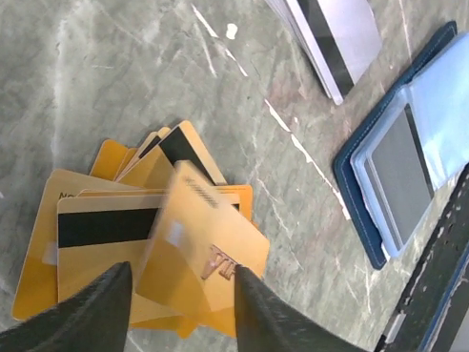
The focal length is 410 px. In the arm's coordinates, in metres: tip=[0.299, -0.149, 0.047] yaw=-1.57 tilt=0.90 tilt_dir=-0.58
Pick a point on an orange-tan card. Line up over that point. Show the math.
Orange-tan card: pixel (204, 238)
Spot straight below the gripper: (160, 264)
Gap right in the picture ~ 0.021 m
Gap up in the picture ~ 0.009 m
Picture right, in the arm's axes = (cos(yaw), sin(yaw)) = (cos(-1.57), sin(-1.57)) = (0.001, -1.000)
Picture up, in the arm's axes = (-sin(yaw), cos(yaw)) = (1.000, 0.001)
Move = gap right * picture right + gap up * picture up = 0.021 * (0.001, -1.000) + 0.009 * (1.000, 0.001) = (0.009, -0.021) m
New position = tip + move = (0.299, -0.149) + (0.009, -0.021) = (0.308, -0.170) m
Distance to move = sqrt(0.009**2 + (-0.021)**2) = 0.023 m
Lined up before the move (within 0.02 m)? 0.023 >= 0.02, so no
